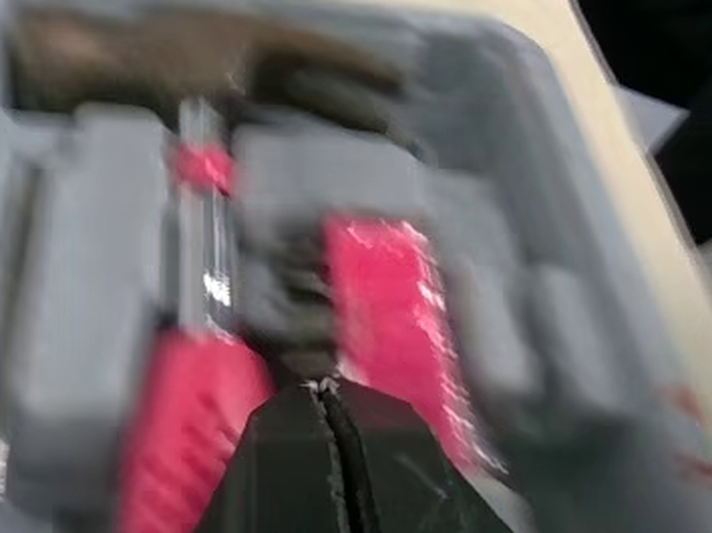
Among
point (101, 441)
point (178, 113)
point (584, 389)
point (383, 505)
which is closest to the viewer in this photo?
point (383, 505)

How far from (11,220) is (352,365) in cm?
5.8

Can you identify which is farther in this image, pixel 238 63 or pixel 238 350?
pixel 238 63

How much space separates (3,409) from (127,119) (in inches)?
2.31

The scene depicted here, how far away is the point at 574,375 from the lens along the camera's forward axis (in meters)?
0.123

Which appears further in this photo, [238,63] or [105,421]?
[238,63]

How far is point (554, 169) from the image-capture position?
15.2 cm

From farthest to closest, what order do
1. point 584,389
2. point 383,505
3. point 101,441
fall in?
point 584,389 → point 101,441 → point 383,505

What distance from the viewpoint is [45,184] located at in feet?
0.408

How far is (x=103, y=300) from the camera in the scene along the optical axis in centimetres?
11.1

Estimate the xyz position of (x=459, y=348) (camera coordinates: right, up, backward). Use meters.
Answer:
(0.016, -0.013, -0.124)

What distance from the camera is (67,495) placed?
0.098 metres

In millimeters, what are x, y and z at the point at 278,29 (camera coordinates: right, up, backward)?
(-16, 47, -159)

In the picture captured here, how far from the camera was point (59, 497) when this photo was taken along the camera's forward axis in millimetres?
98

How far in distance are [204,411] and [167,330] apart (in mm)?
16

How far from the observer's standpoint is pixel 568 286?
136 millimetres

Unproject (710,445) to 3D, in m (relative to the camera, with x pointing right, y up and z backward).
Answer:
(0.049, -0.025, -0.116)

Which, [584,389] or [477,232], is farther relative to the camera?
[477,232]

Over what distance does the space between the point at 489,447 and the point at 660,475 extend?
24 millimetres

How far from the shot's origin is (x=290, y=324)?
0.394ft

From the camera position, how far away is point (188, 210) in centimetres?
12.6

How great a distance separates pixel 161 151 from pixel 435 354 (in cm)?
5.7
